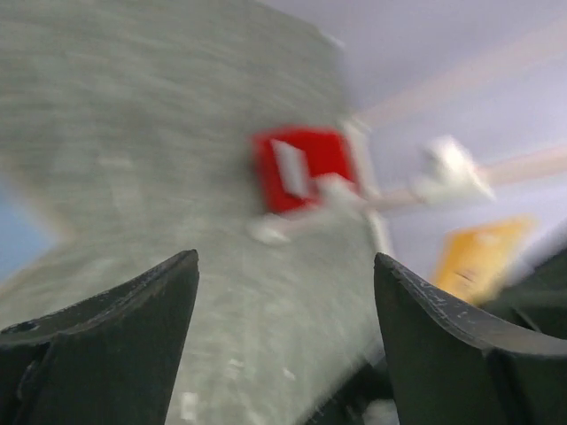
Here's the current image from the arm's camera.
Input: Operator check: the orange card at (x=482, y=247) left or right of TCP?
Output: In this image, the orange card at (x=482, y=247) sits on the gripper's right.
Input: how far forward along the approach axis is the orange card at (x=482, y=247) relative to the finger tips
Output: The gripper's remaining advance to be level with the orange card at (x=482, y=247) is 42 millimetres.
